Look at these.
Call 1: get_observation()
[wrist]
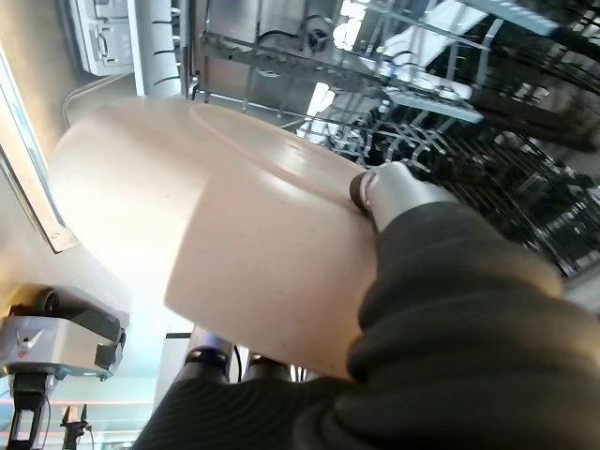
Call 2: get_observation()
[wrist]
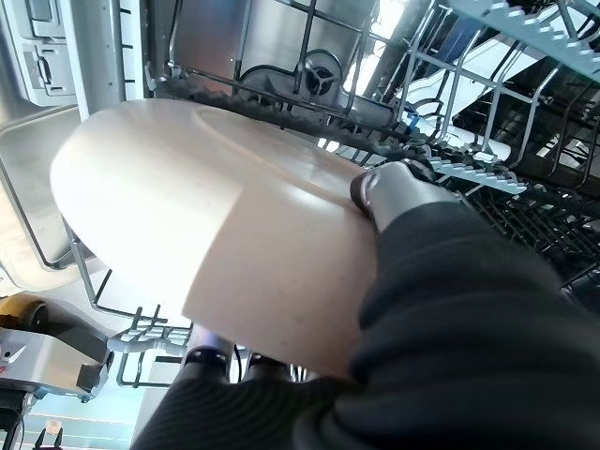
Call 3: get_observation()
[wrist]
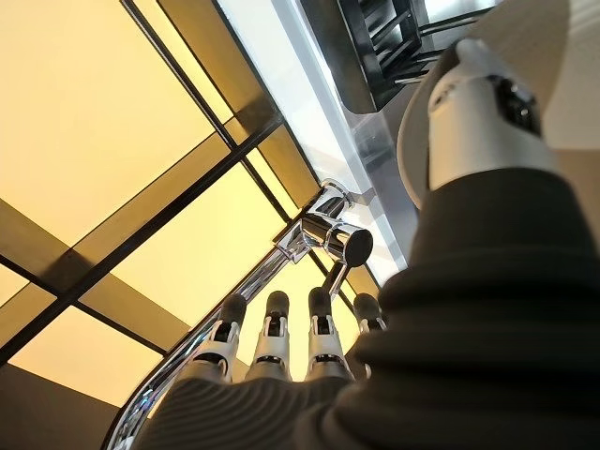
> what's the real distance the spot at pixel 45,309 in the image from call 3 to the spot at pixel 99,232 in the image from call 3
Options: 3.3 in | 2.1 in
3.3 in
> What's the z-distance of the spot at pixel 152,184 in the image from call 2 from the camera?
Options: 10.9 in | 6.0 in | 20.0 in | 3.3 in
3.3 in
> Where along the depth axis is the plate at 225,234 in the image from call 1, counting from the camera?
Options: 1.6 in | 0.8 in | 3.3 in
3.3 in
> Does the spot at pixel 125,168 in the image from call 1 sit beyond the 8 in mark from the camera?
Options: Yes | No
No
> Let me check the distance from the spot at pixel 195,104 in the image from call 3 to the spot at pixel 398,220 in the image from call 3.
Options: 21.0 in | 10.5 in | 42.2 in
10.5 in
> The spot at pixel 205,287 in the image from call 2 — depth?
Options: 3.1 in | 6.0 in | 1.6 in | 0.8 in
3.1 in
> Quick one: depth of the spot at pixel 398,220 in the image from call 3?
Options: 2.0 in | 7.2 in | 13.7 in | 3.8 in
13.7 in
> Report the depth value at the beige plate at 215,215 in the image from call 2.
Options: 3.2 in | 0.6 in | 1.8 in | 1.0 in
3.2 in
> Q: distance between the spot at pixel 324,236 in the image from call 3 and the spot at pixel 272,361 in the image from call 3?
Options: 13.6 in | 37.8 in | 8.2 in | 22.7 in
8.2 in
